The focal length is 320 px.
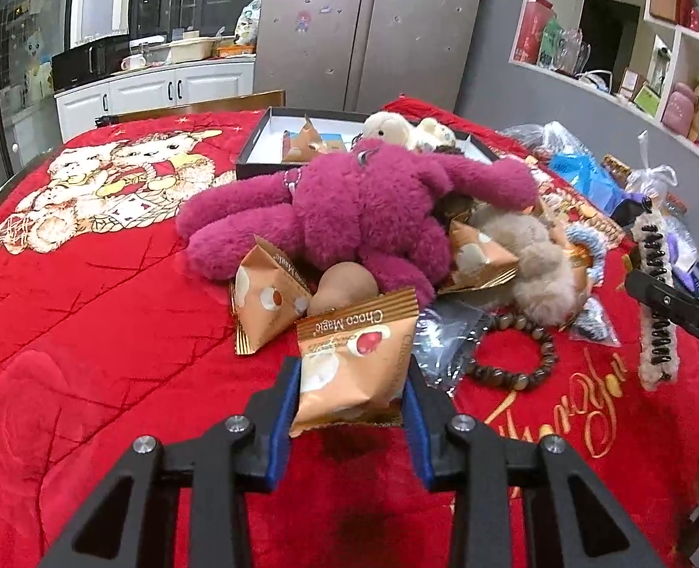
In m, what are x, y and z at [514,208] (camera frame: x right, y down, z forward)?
(0.119, -0.054, 0.200)

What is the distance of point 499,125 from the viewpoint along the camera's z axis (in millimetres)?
1047

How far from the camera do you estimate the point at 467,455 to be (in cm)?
6.5

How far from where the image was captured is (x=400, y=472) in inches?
4.83

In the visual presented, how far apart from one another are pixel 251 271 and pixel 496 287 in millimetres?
152

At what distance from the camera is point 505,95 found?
974 mm

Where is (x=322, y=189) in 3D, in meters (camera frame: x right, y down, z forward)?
(-0.016, -0.055, 0.177)

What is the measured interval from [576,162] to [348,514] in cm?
61.2

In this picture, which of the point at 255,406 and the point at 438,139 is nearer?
the point at 255,406

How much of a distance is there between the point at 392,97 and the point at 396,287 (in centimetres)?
130.7

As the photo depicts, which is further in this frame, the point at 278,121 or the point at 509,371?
the point at 278,121

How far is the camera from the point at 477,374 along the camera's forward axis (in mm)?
161

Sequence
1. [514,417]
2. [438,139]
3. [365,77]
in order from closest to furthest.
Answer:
1. [514,417]
2. [438,139]
3. [365,77]

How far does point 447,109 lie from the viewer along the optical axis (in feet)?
4.11

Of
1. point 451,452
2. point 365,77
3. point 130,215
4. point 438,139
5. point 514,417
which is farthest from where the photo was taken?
point 365,77

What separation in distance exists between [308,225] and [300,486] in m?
0.13

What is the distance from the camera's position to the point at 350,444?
13.1 cm

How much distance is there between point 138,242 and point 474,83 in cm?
146.1

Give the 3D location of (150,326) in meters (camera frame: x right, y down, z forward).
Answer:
(-0.117, 0.025, 0.158)

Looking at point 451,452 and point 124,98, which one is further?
point 124,98

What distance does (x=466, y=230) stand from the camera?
18.1 centimetres

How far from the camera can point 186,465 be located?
0.205ft

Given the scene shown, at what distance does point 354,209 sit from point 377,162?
3.6cm
